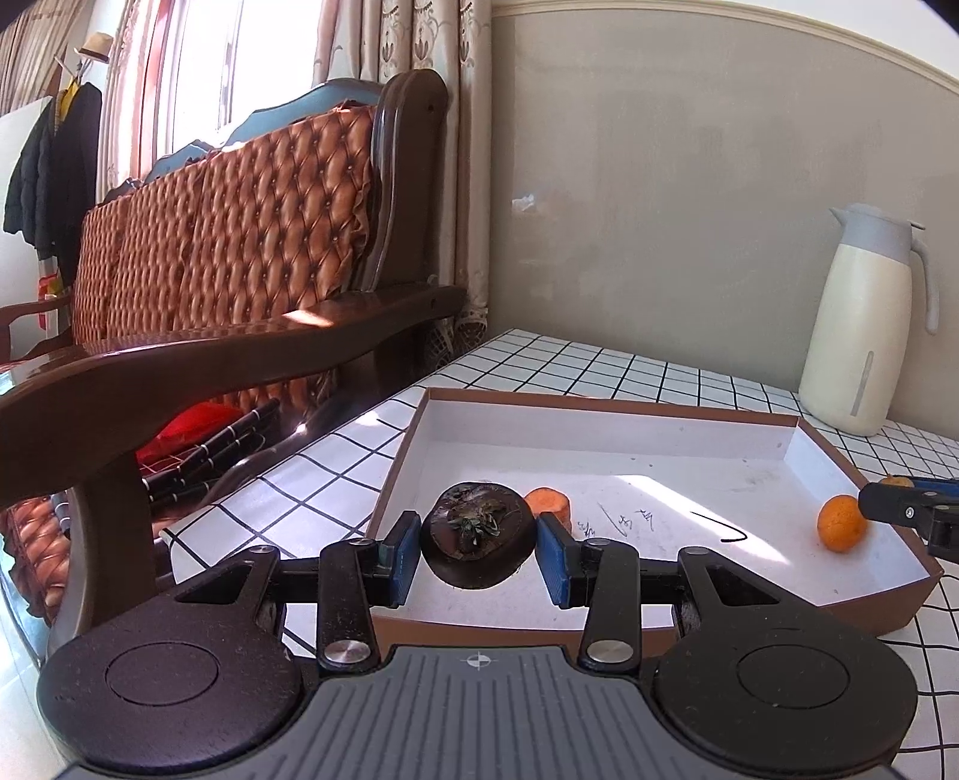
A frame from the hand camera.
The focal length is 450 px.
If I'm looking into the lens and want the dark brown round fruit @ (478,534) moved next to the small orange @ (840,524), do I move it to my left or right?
left
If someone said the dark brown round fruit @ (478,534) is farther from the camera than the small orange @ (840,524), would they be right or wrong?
wrong
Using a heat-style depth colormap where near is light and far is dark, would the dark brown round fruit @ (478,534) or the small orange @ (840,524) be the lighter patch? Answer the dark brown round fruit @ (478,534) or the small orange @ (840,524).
the dark brown round fruit
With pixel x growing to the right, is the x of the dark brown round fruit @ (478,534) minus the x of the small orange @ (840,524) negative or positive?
negative
